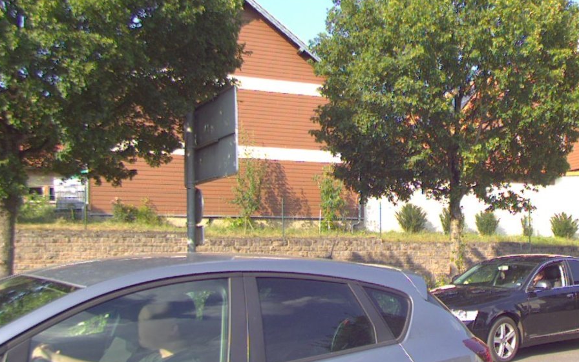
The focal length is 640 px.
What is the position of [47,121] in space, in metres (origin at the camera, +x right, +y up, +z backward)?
(-3.44, 0.79, -9.94)

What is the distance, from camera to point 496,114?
47.1 feet

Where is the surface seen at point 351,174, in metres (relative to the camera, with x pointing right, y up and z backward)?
(1.57, 0.14, -16.10)

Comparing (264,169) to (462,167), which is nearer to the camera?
(462,167)

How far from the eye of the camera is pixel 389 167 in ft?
46.5

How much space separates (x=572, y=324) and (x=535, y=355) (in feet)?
2.87

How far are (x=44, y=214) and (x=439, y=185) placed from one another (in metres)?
13.3

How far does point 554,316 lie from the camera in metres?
8.79

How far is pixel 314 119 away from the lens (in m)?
15.5

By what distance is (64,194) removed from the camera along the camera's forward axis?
2308cm

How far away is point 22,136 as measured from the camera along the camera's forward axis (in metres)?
11.3

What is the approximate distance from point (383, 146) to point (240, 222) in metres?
11.2

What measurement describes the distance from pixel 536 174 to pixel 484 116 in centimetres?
235

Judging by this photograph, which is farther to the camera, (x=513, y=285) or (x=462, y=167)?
(x=462, y=167)

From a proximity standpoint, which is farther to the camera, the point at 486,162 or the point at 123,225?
the point at 123,225

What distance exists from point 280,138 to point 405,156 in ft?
38.6

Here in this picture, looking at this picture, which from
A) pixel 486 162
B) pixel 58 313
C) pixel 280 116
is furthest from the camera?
pixel 280 116

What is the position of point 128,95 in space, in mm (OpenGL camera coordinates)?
(-2502, 1278, -10831)

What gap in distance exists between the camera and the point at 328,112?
14.6 m

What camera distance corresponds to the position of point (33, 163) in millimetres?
11965

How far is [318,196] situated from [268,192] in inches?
79.9

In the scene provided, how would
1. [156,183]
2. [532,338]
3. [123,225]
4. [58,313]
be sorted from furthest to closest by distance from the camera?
[156,183] > [123,225] > [532,338] > [58,313]

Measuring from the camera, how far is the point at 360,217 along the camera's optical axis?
25.9 metres
